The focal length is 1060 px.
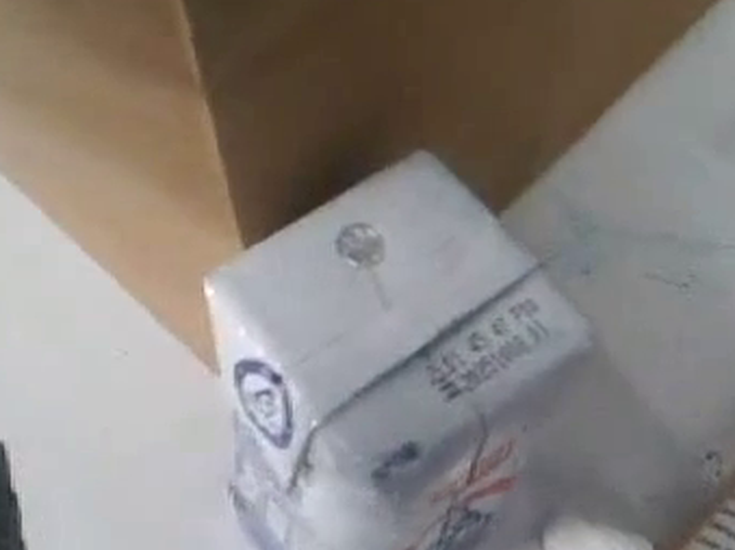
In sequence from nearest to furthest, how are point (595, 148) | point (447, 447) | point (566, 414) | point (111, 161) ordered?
1. point (447, 447)
2. point (111, 161)
3. point (566, 414)
4. point (595, 148)

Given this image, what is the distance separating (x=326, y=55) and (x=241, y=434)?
0.200 ft

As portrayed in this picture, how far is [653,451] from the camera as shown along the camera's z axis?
9.91 inches

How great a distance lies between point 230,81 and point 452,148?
8.7 cm

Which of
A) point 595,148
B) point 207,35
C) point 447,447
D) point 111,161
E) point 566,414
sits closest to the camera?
point 207,35

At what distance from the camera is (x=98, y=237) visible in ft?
0.776

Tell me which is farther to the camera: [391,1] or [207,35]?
[391,1]

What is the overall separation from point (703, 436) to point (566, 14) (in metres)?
0.107

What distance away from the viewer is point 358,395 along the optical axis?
14.5 cm

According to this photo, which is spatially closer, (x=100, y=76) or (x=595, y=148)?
(x=100, y=76)

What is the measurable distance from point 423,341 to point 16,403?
0.143 m

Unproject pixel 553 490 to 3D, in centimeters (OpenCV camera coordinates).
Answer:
(4.3, 4.9, 24.5)

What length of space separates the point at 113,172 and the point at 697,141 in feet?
0.590

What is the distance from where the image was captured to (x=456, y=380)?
14.8 centimetres

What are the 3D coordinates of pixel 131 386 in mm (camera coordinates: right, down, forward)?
(-57, 27, 261)

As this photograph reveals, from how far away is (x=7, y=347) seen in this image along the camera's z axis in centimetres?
26.6

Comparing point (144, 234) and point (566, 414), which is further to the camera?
point (566, 414)

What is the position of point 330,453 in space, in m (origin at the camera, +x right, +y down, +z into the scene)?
(-0.005, 0.024, 0.143)

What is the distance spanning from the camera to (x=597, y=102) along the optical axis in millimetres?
284

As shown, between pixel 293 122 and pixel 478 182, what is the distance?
0.100 meters

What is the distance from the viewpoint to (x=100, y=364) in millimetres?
264

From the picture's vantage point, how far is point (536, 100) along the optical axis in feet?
0.780

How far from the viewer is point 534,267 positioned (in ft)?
0.520
